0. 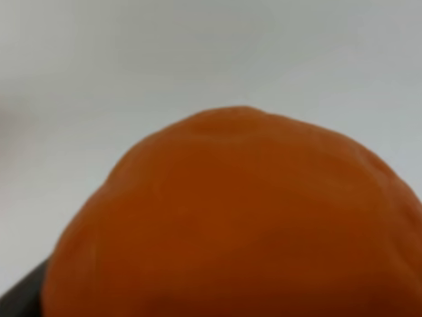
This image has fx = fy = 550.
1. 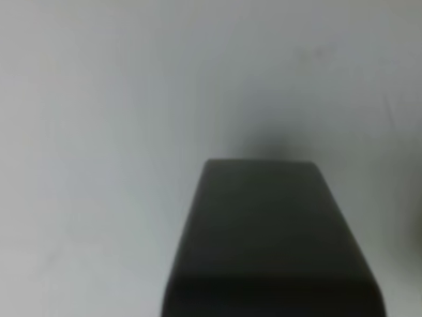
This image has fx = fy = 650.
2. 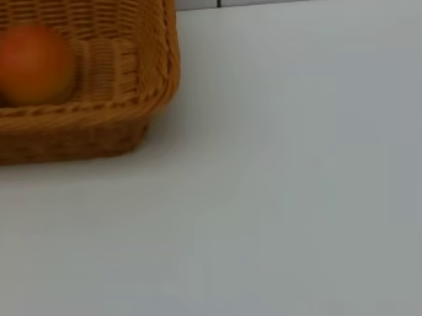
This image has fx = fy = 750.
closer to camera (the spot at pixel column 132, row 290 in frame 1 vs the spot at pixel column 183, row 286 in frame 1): spot at pixel column 183, row 286 in frame 1
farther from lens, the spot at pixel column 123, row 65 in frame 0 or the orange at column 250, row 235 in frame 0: spot at pixel column 123, row 65 in frame 0
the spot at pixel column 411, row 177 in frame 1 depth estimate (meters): 0.209
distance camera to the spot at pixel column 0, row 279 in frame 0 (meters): 0.255
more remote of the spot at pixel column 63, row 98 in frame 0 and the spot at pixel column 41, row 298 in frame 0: spot at pixel column 63, row 98 in frame 0
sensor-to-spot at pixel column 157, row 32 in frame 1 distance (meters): 0.200
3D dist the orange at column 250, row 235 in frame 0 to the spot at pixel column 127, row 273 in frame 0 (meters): 0.017
